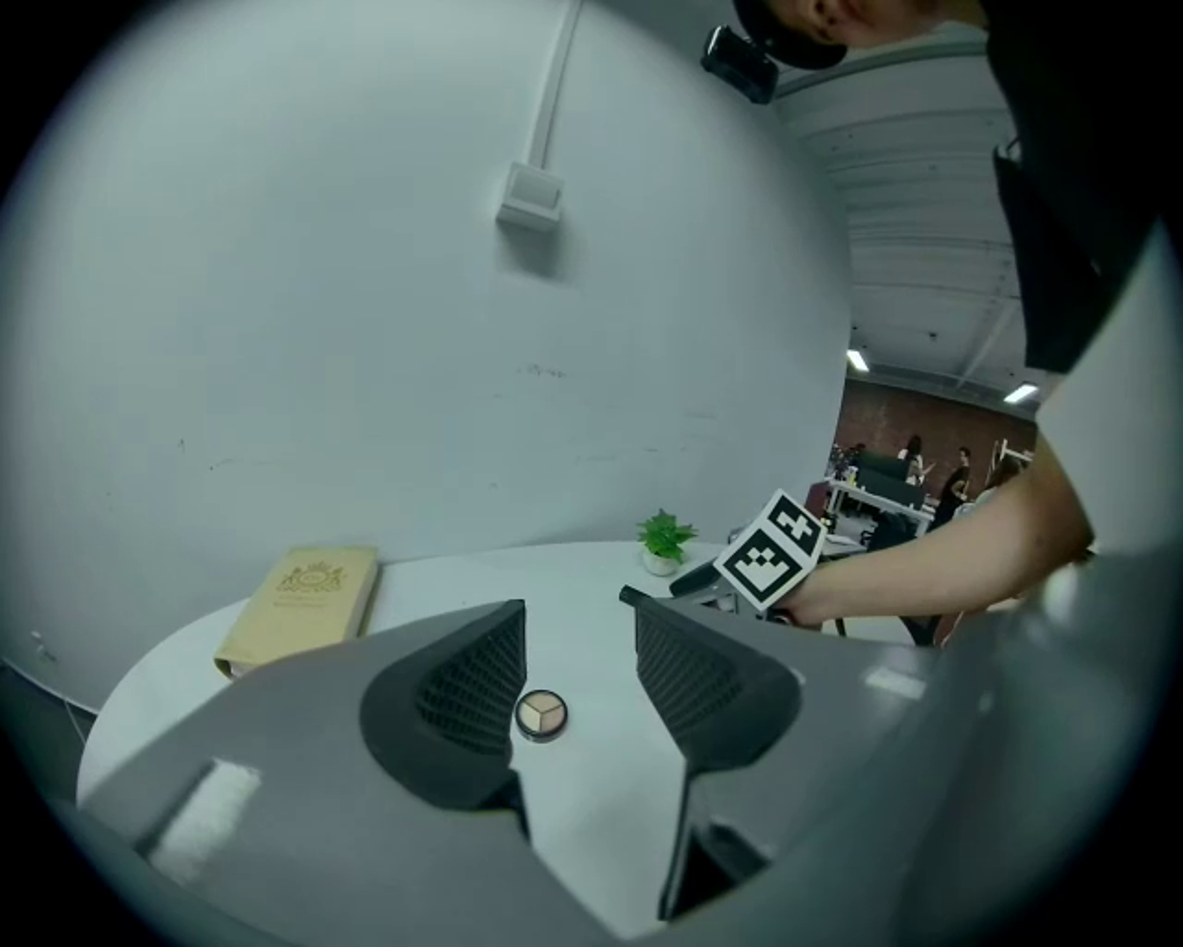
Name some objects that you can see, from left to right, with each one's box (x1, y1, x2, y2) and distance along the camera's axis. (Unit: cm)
round makeup compact: [516, 690, 569, 742]; 20.8 cm
small green potted plant: [638, 510, 697, 577]; 44.5 cm

